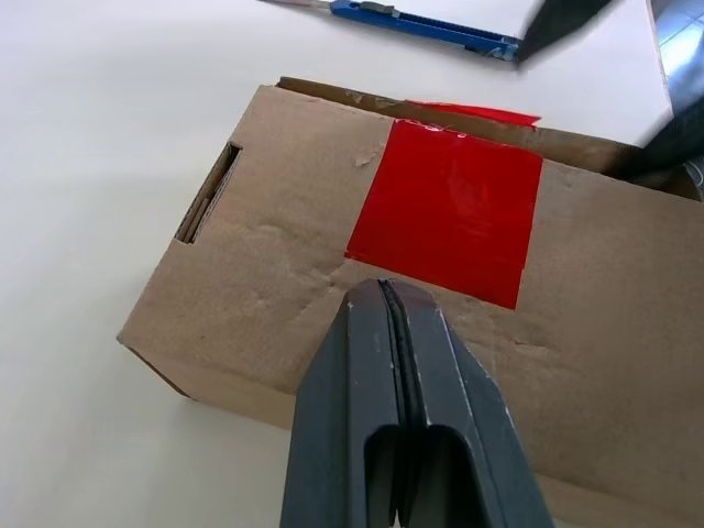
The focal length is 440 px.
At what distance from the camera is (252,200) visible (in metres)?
0.110

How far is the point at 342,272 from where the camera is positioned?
103 mm

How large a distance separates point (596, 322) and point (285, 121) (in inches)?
3.74

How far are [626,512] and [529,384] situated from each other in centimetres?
3.1

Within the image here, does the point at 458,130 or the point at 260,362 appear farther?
the point at 458,130

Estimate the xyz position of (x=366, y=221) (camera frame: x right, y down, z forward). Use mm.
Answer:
(4, -11, 109)

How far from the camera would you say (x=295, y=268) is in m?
0.103

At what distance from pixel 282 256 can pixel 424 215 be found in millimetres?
37

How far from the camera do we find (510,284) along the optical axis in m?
0.104

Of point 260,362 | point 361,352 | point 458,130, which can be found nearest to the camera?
point 361,352

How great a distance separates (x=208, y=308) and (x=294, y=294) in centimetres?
1.9

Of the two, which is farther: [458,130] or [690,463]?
[458,130]

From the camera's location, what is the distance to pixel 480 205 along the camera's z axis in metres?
0.112

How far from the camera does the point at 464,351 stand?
0.069 meters

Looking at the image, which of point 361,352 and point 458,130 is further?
point 458,130

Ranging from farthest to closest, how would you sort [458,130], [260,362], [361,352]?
[458,130] → [260,362] → [361,352]

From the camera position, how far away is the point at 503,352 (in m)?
0.097

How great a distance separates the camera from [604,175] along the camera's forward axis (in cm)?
11.7

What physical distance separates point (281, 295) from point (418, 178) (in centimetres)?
4.7

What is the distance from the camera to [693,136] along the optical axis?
0.388 ft

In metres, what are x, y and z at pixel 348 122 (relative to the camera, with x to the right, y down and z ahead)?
(-0.001, -0.040, 0.121)

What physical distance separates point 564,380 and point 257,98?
0.109 metres

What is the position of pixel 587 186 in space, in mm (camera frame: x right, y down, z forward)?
(64, -21, 116)
